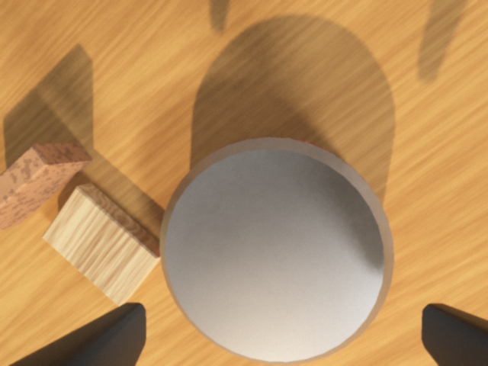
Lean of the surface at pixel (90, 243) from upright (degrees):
90 degrees
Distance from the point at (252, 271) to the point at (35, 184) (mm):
100 mm
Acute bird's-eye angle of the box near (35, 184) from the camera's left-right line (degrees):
37 degrees
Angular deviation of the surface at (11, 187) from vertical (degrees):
90 degrees
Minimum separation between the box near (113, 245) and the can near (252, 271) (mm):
10 mm
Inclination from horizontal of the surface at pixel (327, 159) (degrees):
44 degrees
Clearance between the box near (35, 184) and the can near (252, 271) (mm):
52 mm
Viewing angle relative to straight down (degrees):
13 degrees
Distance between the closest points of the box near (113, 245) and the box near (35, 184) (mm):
8 mm
